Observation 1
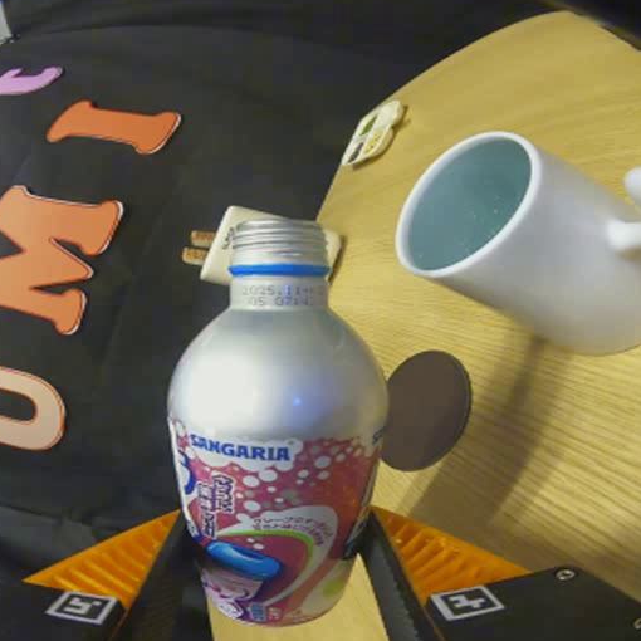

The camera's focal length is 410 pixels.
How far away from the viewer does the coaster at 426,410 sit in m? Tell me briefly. 0.202m from the camera.
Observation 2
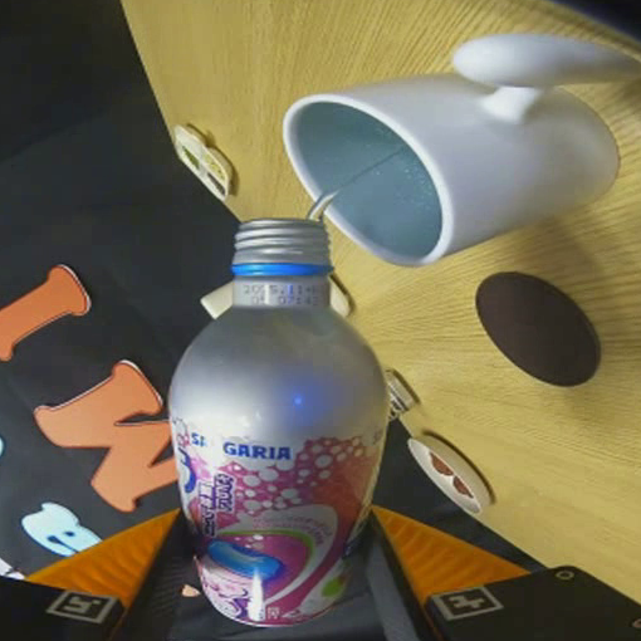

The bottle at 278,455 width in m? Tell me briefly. 0.057m or so.
